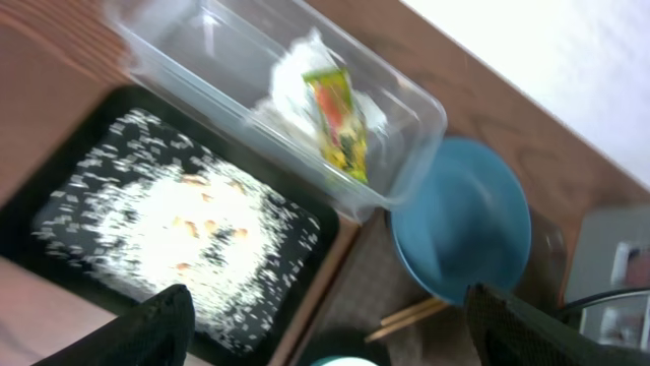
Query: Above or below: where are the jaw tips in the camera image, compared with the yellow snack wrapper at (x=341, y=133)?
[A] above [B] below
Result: B
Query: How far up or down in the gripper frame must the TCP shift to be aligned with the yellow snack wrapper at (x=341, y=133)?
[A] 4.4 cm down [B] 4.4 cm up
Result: A
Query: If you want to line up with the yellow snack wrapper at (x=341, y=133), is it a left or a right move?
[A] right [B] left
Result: A
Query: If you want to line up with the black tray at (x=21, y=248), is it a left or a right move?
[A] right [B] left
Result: B
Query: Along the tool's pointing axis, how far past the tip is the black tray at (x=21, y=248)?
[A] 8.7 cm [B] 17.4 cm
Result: B
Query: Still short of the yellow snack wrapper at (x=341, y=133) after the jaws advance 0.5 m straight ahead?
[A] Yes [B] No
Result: B
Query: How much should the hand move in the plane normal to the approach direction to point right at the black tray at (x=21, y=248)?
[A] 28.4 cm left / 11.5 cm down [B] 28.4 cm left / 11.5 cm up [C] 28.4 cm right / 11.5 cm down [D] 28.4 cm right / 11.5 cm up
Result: A
